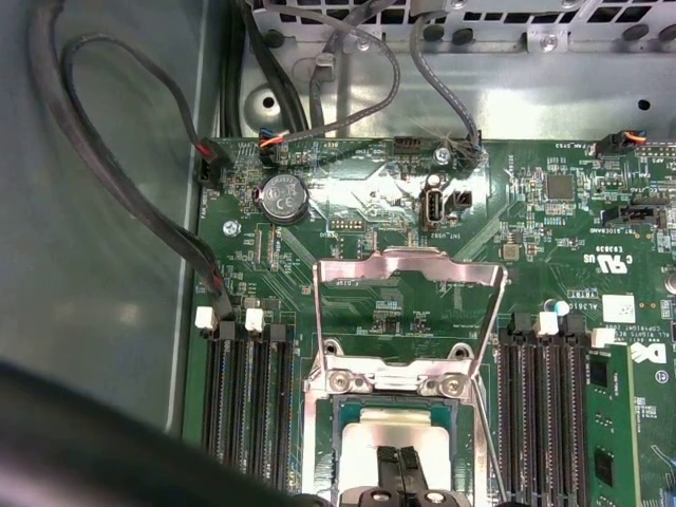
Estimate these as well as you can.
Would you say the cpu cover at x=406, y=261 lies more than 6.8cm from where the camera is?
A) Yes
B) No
A
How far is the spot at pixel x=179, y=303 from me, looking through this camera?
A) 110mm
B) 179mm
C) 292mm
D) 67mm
B
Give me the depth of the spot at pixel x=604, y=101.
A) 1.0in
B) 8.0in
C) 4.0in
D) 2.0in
B
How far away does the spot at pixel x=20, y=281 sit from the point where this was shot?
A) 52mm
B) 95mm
B
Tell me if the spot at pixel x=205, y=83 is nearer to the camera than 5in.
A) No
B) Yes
A
